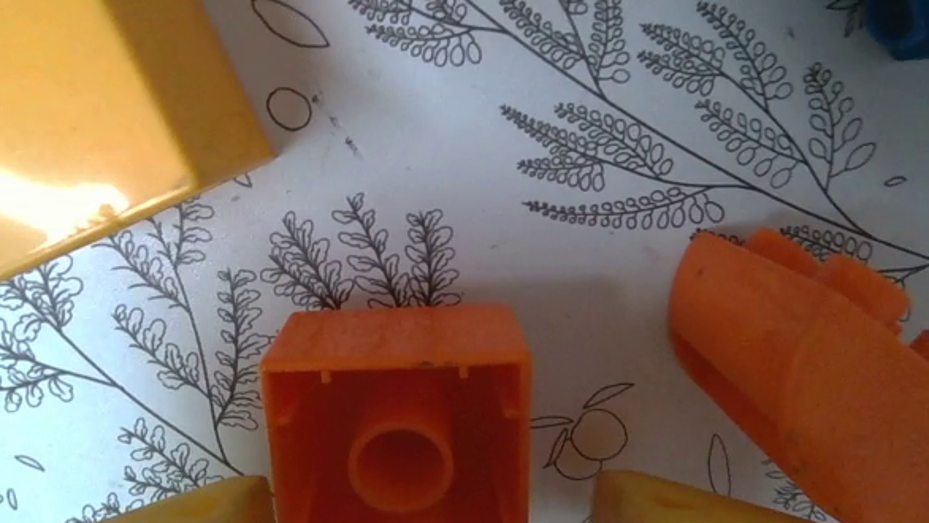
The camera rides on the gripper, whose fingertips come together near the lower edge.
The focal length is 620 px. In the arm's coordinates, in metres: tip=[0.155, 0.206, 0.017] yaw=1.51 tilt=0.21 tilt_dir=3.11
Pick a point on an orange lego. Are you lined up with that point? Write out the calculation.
Orange lego: pixel (398, 457)
Where the gripper would land: (434, 501)
Gap right in the picture ≈ -0.005 m
Gap up in the picture ≈ 0.012 m
Picture right, in the arm's axes = (cos(yaw), sin(yaw)) = (cos(1.51), sin(1.51)) = (0.061, 0.998)
Picture up, in the arm's axes = (-sin(yaw), cos(yaw)) = (-0.998, 0.061)
Move = gap right × picture right + gap up × picture up = -0.005 × (0.061, 0.998) + 0.012 × (-0.998, 0.061) = (-0.012, -0.004) m
Goal = tip + move = (0.155, 0.206) + (-0.012, -0.004) = (0.143, 0.202) m
Distance to move = √((-0.012)² + (-0.004)²) = 0.013 m
Lined up (within 0.02 m)? 0.013 < 0.02, so yes
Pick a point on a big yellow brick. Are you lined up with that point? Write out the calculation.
Big yellow brick: pixel (57, 94)
Where the gripper would land: (434, 501)
Gap right in the picture ≈ -0.034 m
Gap up in the picture ≈ 0.058 m
Picture right, in the arm's axes = (cos(yaw), sin(yaw)) = (cos(1.51), sin(1.51)) = (0.061, 0.998)
Picture up, in the arm's axes = (-sin(yaw), cos(yaw)) = (-0.998, 0.061)
Move = gap right × picture right + gap up × picture up = -0.034 × (0.061, 0.998) + 0.058 × (-0.998, 0.061) = (-0.060, -0.030) m
Goal = tip + move = (0.155, 0.206) + (-0.060, -0.030) = (0.095, 0.176) m
Distance to move = √((-0.060)² + (-0.030)²) = 0.067 m
Lined up (within 0.02 m)? 0.067 ≥ 0.02, so no
